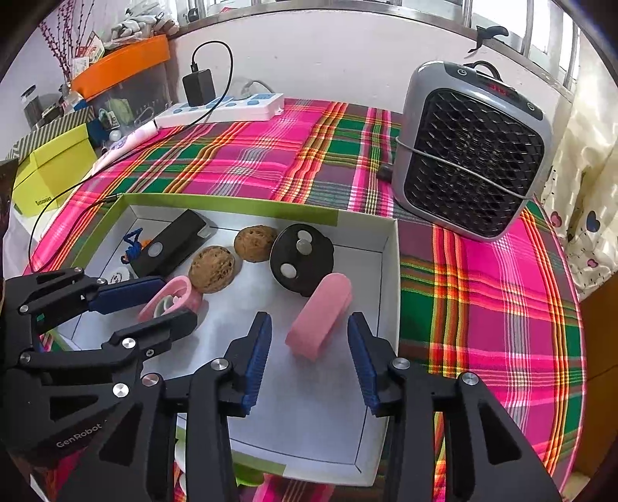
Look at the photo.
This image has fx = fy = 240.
Consider two statements: the grey heater is to the right of the pink block at pixel (x=331, y=299), and the grey heater is to the left of the pink block at pixel (x=331, y=299). Which statement fails, the second claim or the first claim? -> the second claim
If I'm facing the camera, should I look to my right or left of the pink block at pixel (x=331, y=299) to find the grey heater? -> left
